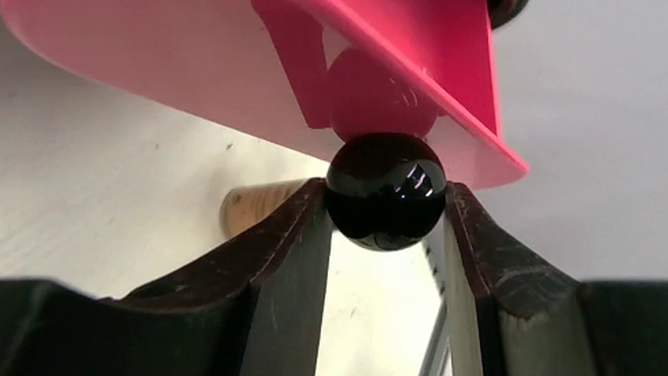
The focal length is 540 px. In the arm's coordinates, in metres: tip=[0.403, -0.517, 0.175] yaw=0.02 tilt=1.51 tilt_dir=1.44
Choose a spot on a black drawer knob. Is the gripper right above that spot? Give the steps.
Black drawer knob: at (384, 191)
Spot straight below the gripper: (35, 252)
Offset right in the picture ≈ -0.020 m (as if seen from straight overhead; perspective puts the point's pixel right of the landing spot)
Offset up in the picture ≈ -0.010 m (as if seen from straight overhead; perspective puts the point's pixel above the landing spot)
Picture right, in the arm's axes = (cos(yaw), sin(yaw)) = (cos(0.02), sin(0.02)) = (1.000, 0.020)
Picture up, in the arm's axes = (-sin(yaw), cos(yaw)) = (-0.020, 1.000)
Move = offset right × picture right + offset up × picture up = -0.020 × (1.000, 0.020) + (-0.010) × (-0.020, 1.000) = (-0.020, -0.010) m
New position = tip + move = (0.403, -0.517) + (-0.020, -0.010) = (0.383, -0.527) m
Distance to move = √((-0.020)² + (-0.010)²) = 0.022 m
Lined up (within 0.02 m)? 0.022 ≥ 0.02, so no
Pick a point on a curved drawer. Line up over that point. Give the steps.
Curved drawer: at (184, 32)
Spot straight below the gripper: (35, 252)
Offset right in the picture ≈ -0.079 m (as if seen from straight overhead; perspective puts the point's pixel right of the landing spot)
Offset up in the picture ≈ -0.005 m (as if seen from straight overhead; perspective puts the point's pixel above the landing spot)
Picture right, in the arm's axes = (cos(yaw), sin(yaw)) = (cos(0.02), sin(0.02)) = (1.000, 0.020)
Picture up, in the arm's axes = (-sin(yaw), cos(yaw)) = (-0.020, 1.000)
Move = offset right × picture right + offset up × picture up = -0.079 × (1.000, 0.020) + (-0.005) × (-0.020, 1.000) = (-0.079, -0.007) m
New position = tip + move = (0.403, -0.517) + (-0.079, -0.007) = (0.324, -0.524) m
Distance to move = √((-0.079)² + (-0.007)²) = 0.079 m
Lined up already (within 0.02 m)? 0.079 ≥ 0.02, so no
